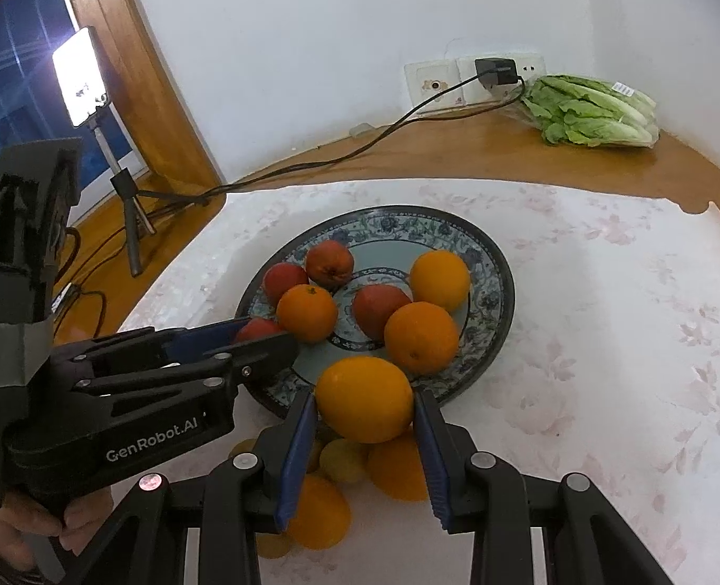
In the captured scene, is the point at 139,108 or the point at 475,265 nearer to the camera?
the point at 475,265

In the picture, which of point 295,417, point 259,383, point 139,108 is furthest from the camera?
point 139,108

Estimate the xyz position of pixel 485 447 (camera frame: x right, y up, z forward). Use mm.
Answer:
(58, -71, 130)

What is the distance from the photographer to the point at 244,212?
0.367 m

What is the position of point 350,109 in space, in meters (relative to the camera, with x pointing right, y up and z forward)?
(-0.016, 0.287, 0.454)

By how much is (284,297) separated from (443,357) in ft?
0.314

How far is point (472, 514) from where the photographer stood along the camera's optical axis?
0.196ft

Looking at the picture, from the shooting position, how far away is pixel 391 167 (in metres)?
0.356

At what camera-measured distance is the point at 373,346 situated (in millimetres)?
182

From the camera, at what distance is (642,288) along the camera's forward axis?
153 millimetres

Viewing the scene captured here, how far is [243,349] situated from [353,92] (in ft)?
1.472

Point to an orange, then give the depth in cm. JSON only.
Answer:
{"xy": [366, 398], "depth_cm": 10.9}

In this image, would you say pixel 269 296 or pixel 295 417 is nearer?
pixel 295 417

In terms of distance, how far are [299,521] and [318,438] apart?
4.3cm

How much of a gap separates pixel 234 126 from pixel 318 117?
0.431 feet

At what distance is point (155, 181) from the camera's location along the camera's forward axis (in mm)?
431

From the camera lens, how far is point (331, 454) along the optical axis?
0.129m

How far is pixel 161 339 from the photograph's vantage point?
6.01 inches
